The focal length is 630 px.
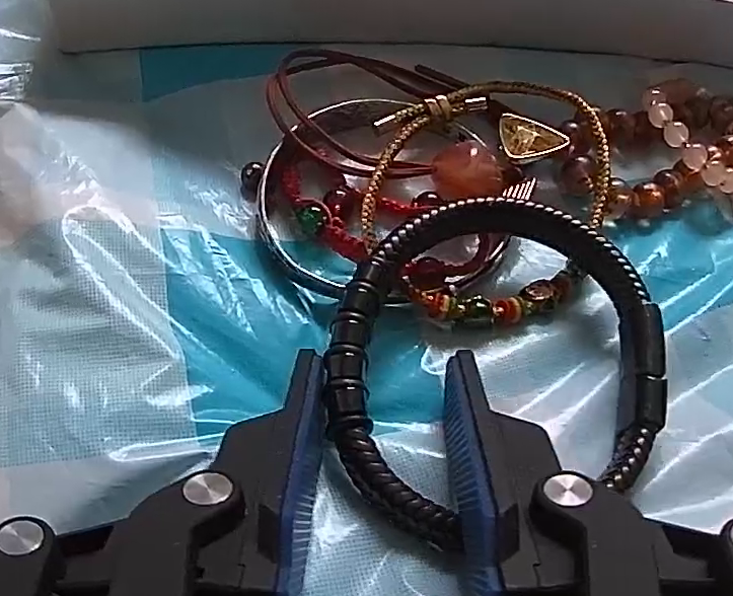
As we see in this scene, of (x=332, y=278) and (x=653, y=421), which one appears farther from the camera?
(x=332, y=278)

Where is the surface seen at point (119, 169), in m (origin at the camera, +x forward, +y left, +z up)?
(0.144, 0.062, 0.030)

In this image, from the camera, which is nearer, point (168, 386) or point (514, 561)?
point (514, 561)

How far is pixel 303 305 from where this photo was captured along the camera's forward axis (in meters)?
0.136

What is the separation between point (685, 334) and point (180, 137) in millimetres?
142

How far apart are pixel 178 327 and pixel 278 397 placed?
0.024m

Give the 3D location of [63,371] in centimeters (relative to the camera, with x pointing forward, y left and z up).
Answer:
(10.7, 5.6, -1.5)

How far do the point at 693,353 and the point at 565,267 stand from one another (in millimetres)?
39

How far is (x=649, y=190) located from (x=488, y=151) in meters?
0.052

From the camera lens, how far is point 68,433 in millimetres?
101

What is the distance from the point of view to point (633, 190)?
6.65 inches

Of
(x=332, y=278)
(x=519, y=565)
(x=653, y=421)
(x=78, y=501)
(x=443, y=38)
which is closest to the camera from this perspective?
(x=519, y=565)

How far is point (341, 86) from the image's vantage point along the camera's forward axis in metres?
0.176

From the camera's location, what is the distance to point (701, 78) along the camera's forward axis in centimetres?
20.8

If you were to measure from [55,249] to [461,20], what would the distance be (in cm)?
13.8

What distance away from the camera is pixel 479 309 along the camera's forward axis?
0.455ft

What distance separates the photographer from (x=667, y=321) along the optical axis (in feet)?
0.475

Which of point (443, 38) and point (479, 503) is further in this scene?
point (443, 38)

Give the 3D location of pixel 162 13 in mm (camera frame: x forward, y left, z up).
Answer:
(164, 61, 82)

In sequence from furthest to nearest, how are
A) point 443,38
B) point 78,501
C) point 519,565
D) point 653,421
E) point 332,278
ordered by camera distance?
point 443,38 > point 332,278 > point 653,421 > point 78,501 > point 519,565

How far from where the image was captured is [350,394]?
11.6cm

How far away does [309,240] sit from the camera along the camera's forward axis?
0.148 metres

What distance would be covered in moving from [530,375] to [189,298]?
74 mm
